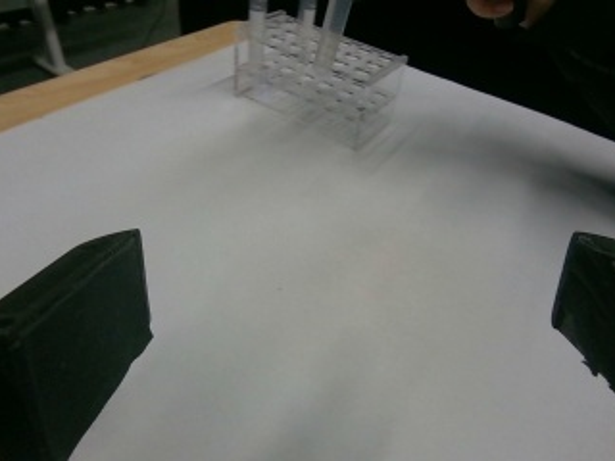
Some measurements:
In the depth comparison of the surface at (596,225) and the surface at (35,244), the closer one is the surface at (35,244).
As far as I can tell, the surface at (356,200) is 352mm from the camera.
The distance between the lens and the surface at (329,158) is 392mm.
From the viewpoint of this photo, the surface at (554,214) is 372mm away.
Measured from the camera, the closer of the surface at (456,438) and the surface at (504,242) is the surface at (456,438).
The distance separating the surface at (35,244) and the surface at (596,225) is roughly 449mm.
